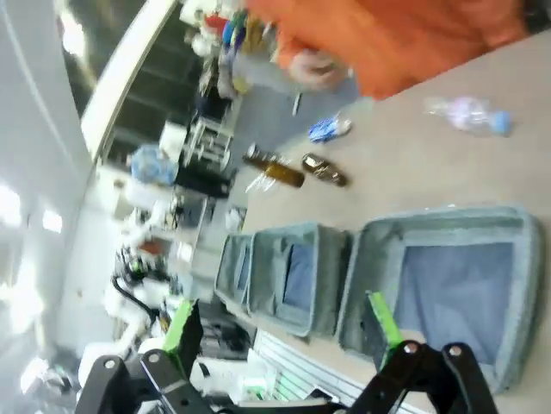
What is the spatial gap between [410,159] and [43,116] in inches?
137.21

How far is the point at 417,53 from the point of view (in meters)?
0.49

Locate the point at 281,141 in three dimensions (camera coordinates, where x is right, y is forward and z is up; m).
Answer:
(0.064, 3.387, 0.777)

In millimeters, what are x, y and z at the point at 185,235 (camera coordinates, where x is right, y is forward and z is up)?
(-727, 2411, -192)

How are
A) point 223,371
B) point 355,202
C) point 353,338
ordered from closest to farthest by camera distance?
point 353,338 → point 355,202 → point 223,371

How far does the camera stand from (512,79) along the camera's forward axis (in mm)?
361

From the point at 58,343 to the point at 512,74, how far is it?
21.317ft

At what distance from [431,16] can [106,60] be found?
20.810ft

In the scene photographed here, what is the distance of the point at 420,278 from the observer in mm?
446

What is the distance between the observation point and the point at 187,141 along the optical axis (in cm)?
532.6

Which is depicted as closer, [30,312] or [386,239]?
[386,239]

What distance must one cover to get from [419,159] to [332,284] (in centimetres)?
28.3

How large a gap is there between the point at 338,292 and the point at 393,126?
36.2cm

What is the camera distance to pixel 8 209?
217.5 centimetres

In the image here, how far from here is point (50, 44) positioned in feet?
6.68

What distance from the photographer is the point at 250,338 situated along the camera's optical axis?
245.5cm

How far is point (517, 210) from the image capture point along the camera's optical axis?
0.27m

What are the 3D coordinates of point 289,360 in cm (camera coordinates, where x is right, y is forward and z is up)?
(4.4, 92.3, -47.7)

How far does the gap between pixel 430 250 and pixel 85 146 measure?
5.62m

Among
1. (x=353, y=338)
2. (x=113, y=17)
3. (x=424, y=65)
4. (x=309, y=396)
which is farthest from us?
(x=113, y=17)

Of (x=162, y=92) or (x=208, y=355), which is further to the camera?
(x=162, y=92)

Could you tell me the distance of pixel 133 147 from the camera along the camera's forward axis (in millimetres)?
5704

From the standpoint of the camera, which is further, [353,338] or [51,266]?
[51,266]
